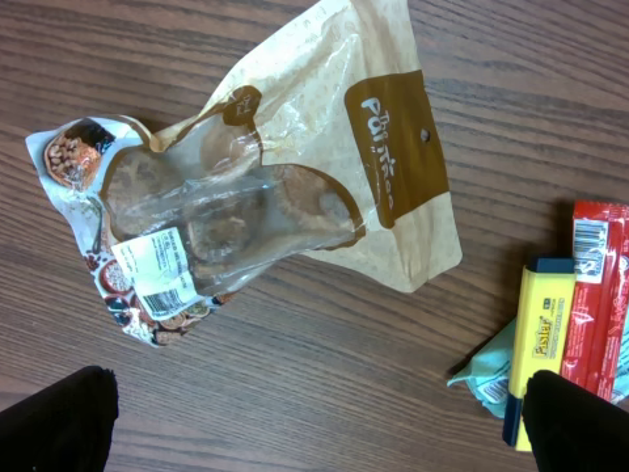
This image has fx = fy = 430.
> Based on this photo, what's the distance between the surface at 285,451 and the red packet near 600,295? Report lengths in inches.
That's roughly 8.6 in.
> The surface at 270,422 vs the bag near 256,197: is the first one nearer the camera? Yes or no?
no
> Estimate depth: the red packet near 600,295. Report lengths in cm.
Roughly 21.7 cm from the viewpoint.
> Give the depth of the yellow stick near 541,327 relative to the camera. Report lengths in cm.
22.1 cm.
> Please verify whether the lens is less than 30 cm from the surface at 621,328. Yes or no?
yes
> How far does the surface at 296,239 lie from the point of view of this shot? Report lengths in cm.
Maybe 22.3 cm.
